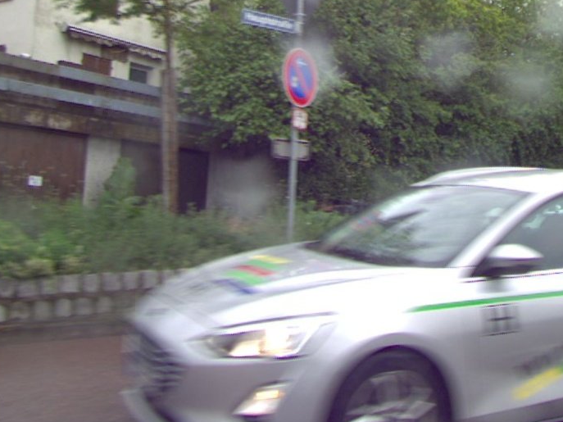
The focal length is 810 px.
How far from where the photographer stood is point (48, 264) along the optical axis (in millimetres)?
6891

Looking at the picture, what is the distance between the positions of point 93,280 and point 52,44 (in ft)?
51.8

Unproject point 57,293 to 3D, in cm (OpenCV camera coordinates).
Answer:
(-180, 64, 674)

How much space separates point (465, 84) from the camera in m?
24.3

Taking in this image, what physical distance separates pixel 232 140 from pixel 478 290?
753 inches

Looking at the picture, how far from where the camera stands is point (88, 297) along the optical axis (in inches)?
271

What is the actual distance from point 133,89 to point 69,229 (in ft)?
44.0

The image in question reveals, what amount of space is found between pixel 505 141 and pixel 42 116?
1384cm

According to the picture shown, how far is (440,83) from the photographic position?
2477 cm

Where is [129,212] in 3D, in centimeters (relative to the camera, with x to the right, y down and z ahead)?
(-142, 1, 776)

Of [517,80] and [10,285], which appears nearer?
[10,285]

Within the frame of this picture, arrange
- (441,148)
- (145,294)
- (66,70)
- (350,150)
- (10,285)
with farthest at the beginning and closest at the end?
1. (441,148)
2. (350,150)
3. (66,70)
4. (145,294)
5. (10,285)

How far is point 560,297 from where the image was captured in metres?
4.07

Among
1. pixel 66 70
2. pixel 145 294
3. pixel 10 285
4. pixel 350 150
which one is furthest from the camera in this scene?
pixel 350 150

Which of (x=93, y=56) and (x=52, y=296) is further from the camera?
(x=93, y=56)

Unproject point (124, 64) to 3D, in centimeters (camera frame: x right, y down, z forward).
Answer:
(-443, -405, 2320)

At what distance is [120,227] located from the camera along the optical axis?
7333 mm

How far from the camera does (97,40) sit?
2246 cm

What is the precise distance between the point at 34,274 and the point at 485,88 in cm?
2364

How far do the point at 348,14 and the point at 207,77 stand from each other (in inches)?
160

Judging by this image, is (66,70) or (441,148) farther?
(441,148)

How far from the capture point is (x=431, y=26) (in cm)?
2599

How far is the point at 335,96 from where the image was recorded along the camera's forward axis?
19631 millimetres
